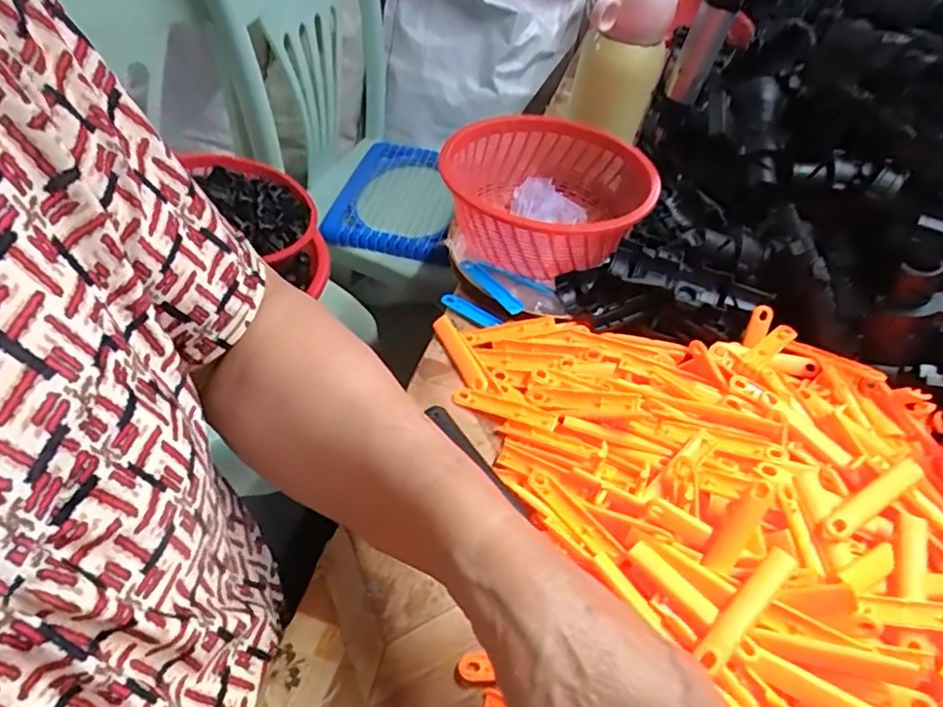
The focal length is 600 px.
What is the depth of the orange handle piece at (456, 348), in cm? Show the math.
Opposite edges: (438, 317), (482, 390)
True span ~ 6.5 cm
Span in pixels = sqrt((482 - 438)**2 + (390 - 317)**2) = 85 px
Distance = focal length * true span / span in pixels = 600 * 6.5 / 85 = 45.9 cm
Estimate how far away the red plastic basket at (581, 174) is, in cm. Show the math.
Opposite edges: (442, 178), (660, 178)
True span ~ 19.4 cm
Span in pixels = 660 - 442 = 218 px
Distance = focal length * true span / span in pixels = 600 * 19.4 / 218 = 53.4 cm
